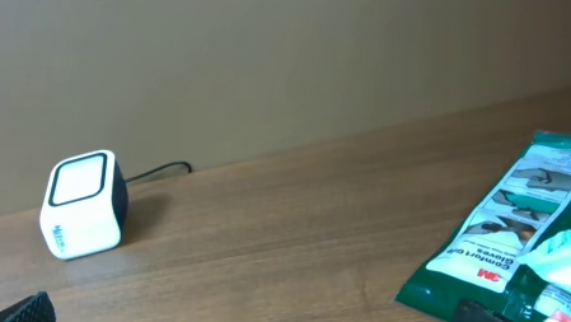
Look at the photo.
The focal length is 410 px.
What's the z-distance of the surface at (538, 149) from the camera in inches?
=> approx. 18.2 in
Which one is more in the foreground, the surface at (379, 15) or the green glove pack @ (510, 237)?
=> the green glove pack @ (510, 237)
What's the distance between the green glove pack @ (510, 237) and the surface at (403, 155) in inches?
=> approx. 8.3 in
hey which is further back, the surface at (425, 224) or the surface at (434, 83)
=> the surface at (434, 83)
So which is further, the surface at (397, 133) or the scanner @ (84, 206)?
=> the surface at (397, 133)
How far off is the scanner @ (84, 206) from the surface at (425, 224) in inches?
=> approx. 14.5 in
